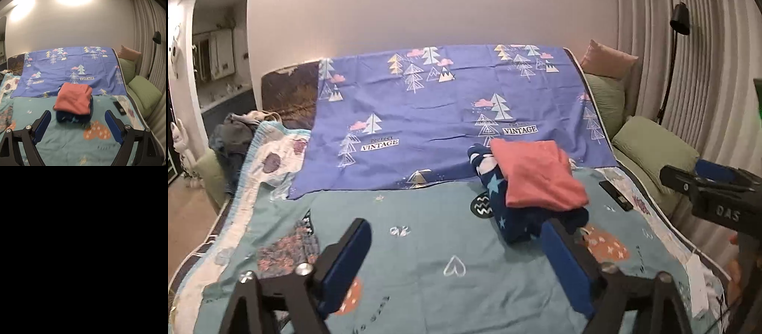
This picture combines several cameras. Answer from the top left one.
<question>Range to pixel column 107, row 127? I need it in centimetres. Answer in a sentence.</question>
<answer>Pixel column 107, row 127 sits 38.3 cm from the camera.</answer>
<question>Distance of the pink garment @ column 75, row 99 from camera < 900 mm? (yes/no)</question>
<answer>Yes</answer>
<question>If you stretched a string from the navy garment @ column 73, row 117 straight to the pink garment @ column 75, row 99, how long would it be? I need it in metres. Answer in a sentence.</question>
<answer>The Euclidean distance from the navy garment @ column 73, row 117 to the pink garment @ column 75, row 99 measures 0.095 m.</answer>
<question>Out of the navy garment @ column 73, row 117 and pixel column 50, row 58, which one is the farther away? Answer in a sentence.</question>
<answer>Comparing the navy garment @ column 73, row 117 with pixel column 50, row 58, the object at greater depth is pixel column 50, row 58.</answer>
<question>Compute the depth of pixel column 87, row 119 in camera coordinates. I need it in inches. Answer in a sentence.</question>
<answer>From the lens, pixel column 87, row 119 is about 15.4 in away.</answer>
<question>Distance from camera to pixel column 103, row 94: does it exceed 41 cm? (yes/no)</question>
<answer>Yes</answer>
